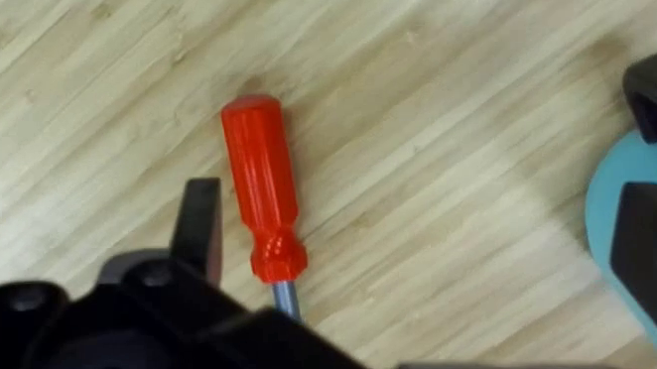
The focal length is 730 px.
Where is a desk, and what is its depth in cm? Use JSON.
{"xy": [496, 3], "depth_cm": 31.4}
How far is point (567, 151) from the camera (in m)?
0.334
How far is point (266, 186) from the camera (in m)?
0.315
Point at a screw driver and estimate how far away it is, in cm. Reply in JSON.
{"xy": [271, 208], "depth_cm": 31.9}
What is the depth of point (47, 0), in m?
0.320
